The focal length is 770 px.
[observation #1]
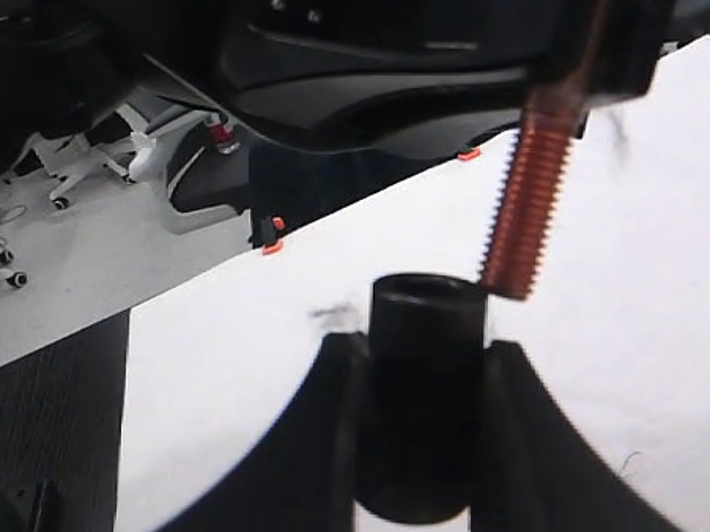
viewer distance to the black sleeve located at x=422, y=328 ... 11 cm
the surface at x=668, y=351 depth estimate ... 40 cm
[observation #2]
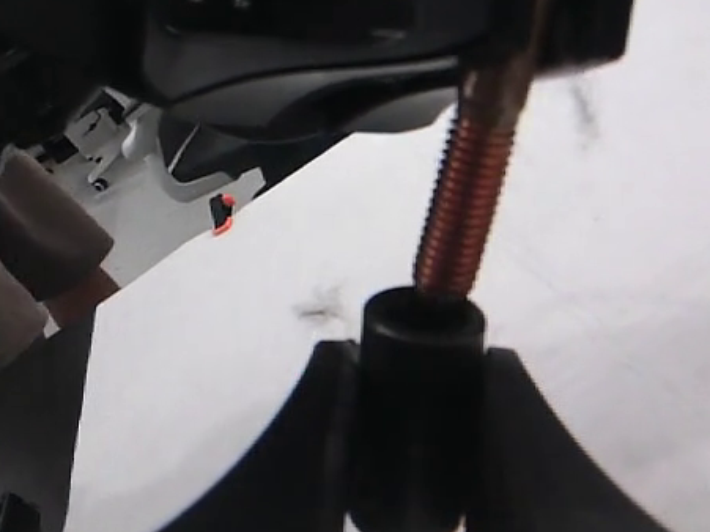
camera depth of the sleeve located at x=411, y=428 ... 10 cm
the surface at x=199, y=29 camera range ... 11 cm
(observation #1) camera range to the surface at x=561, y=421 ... 10 cm
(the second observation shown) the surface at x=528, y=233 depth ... 43 cm
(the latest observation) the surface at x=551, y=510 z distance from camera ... 8 cm
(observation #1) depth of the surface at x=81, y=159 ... 366 cm
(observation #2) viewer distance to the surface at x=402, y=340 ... 10 cm
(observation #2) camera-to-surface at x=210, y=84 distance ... 11 cm
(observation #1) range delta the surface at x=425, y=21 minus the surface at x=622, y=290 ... -33 cm
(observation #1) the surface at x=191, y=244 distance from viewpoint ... 258 cm
